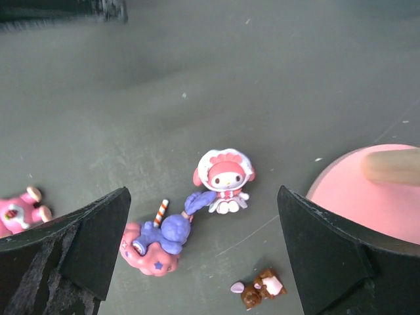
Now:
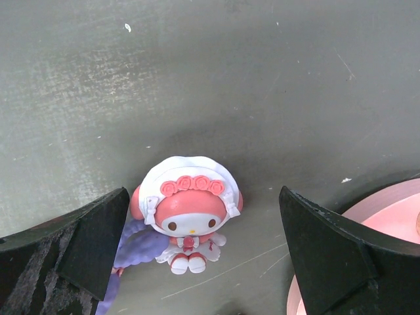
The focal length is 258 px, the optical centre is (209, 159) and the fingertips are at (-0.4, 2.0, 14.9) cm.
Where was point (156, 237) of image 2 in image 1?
[208, 192]
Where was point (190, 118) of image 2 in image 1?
[219, 134]
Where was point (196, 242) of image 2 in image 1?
[231, 194]
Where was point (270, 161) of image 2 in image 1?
[268, 152]
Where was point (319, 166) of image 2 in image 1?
[298, 152]
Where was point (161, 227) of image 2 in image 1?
[211, 185]
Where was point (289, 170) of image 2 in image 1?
[280, 156]
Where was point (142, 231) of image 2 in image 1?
[199, 194]
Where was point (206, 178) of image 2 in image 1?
[231, 154]
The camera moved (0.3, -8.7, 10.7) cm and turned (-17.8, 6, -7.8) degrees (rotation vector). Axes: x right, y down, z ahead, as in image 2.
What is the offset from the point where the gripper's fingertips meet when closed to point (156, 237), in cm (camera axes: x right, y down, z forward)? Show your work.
Match in image 1: (208, 192)
Lens distortion: small
Corrected for the turn = (208, 192) rotated by (17.8, -6, 7.8) degrees = (182, 109)
Shift in y = 109 − 237 = -128 px
Pixels from centre = 109 − 159 = -50 px
Depth = (focal length × move down − pixels from centre × move ahead) ÷ shift = (258 × (-8.7) − (-50) × 10.7) ÷ (-128) = (-2244.6 − (-535)) ÷ (-128) = -1709.6 ÷ (-128) = 13.4 cm
Right of the camera = (x − centre x) × depth ÷ focal length = (156 − 209) × 13.4 ÷ 258 = -2.8 cm
Down from the camera = (y − centre y) × depth ÷ focal length = (237 − 159) × 13.4 ÷ 258 = 4.1 cm
From the fingertips = (right, down, depth) − fingertips = (-2.8, 4.1, 13.4) − (-0.4, 2.0, 14.9) = (-2.4, 2.1, -1.5) cm
Between the fingers? maybe
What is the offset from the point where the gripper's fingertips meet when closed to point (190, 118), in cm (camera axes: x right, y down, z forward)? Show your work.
Match in image 1: (219, 134)
Lens distortion: small
Corrected for the turn = (219, 134) rotated by (17.8, -6, 7.8) degrees = (201, 48)
Shift in y = 48 − 118 = -70 px
Pixels from centre = 48 − 159 = -111 px
Depth = (focal length × move down − pixels from centre × move ahead) ÷ shift = (258 × (-8.7) − (-111) × 10.7) ÷ (-70) = (-2244.6 − (-1187.7)) ÷ (-70) = -1056.9 ÷ (-70) = 15.1 cm
Right of the camera = (x − centre x) × depth ÷ focal length = (190 − 209) × 15.1 ÷ 258 = -1.1 cm
Down from the camera = (y − centre y) × depth ÷ focal length = (118 − 159) × 15.1 ÷ 258 = -2.4 cm
From the fingertips = (right, down, depth) − fingertips = (-1.1, -2.4, 15.1) − (-0.4, 2.0, 14.9) = (-0.7, -4.4, 0.2) cm
Between the fingers? no
